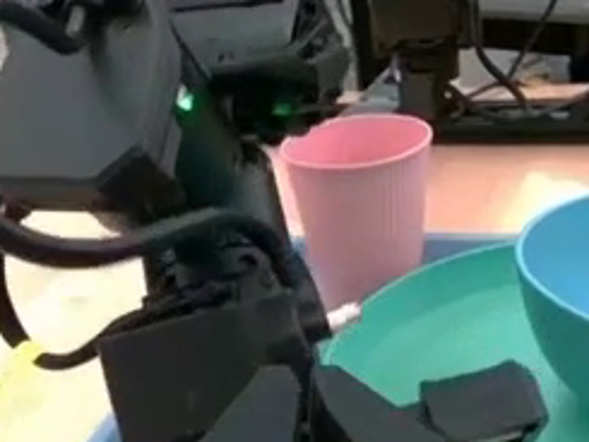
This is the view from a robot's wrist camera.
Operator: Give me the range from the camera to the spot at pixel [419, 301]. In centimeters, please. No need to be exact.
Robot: About 41 cm.
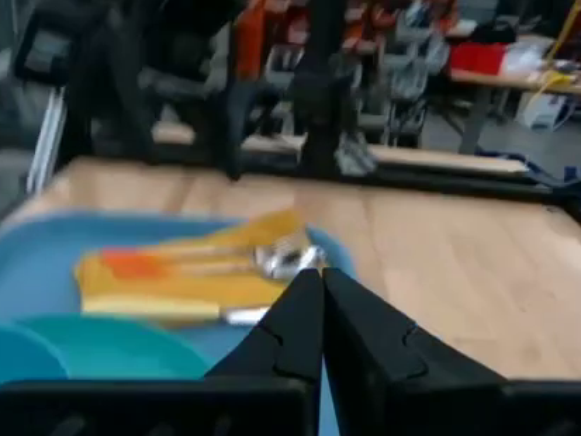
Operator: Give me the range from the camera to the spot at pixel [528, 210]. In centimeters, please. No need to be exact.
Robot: About 67 cm.
